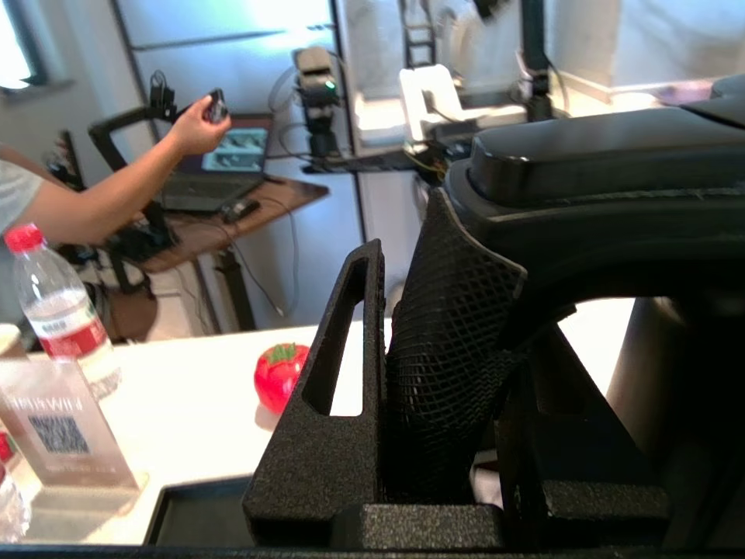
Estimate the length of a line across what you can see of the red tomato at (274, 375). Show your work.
Physical span ≈ 6.8 cm
Edge pixels: (262, 404), (289, 344)
Apparent span = sqrt((289 - 262)^2 + (404 - 344)^2) = 66 px
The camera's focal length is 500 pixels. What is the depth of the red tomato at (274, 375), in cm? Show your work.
Distance from the camera = focal length * physical span / apparent span = 500 * 6.8 / 66 = 51.5 cm
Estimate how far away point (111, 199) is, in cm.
84.6
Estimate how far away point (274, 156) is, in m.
1.522
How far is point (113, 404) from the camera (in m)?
0.584
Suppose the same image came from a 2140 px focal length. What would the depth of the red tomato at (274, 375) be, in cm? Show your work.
Distance from the camera = focal length * physical span / apparent span = 2140 * 6.8 / 66 = 220.5 cm
